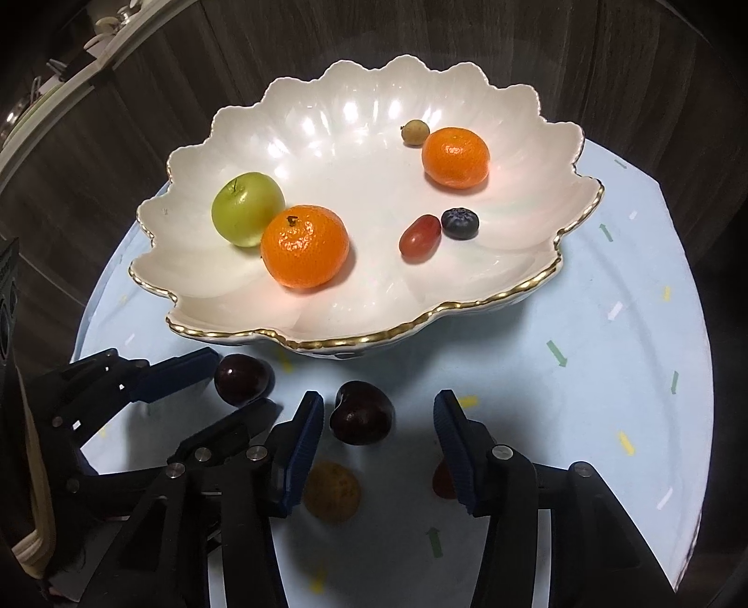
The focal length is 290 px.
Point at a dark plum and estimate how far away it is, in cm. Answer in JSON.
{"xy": [362, 416], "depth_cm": 11.2}
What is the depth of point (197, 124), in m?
0.437
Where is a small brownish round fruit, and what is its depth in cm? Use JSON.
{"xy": [331, 490], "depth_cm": 10.7}
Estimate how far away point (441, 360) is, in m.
0.137
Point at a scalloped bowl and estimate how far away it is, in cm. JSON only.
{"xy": [326, 138], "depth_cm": 22.2}
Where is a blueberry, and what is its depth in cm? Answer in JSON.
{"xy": [461, 222], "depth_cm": 15.0}
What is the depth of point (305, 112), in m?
0.210
